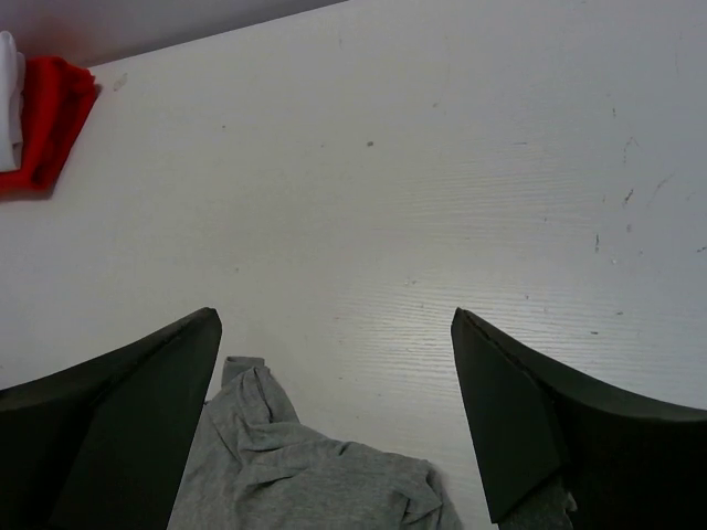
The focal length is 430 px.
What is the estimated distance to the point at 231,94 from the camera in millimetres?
550

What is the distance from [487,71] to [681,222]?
0.717 feet

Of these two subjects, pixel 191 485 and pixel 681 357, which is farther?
pixel 191 485

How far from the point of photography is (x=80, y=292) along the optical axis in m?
0.530

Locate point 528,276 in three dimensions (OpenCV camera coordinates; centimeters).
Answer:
(13.5, 0.4, 33.4)

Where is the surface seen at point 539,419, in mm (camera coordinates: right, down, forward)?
(36, 28, 82)

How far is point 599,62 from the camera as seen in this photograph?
1.224 ft

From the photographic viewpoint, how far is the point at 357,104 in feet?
1.518

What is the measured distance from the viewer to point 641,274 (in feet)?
0.999

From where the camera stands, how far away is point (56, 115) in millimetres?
623

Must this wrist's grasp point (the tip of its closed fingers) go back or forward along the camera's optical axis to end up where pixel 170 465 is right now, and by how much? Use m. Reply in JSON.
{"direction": "back", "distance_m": 0.038}

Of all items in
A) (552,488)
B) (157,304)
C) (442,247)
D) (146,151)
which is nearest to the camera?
(552,488)

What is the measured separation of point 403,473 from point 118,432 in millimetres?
246

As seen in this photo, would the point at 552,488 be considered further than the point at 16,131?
No

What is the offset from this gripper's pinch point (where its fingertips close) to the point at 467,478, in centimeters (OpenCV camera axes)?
(8.6, 12.9, 15.2)

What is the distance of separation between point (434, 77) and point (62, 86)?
1.814ft

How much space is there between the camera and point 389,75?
0.460m

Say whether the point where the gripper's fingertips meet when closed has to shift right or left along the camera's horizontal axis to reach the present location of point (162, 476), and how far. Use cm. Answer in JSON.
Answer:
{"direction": "left", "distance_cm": 4.1}

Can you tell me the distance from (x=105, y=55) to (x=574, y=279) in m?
0.765

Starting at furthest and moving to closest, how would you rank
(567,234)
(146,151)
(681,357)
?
(146,151), (567,234), (681,357)

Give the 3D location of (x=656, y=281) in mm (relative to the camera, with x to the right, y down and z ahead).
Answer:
(212, 7, 300)

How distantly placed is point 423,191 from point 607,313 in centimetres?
17.9

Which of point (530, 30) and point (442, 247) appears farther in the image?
point (530, 30)

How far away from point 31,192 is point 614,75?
2.527 feet

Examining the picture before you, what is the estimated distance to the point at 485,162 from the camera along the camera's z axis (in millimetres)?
381

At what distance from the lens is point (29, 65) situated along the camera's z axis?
0.621 meters

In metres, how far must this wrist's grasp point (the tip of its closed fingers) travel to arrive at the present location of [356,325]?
0.227
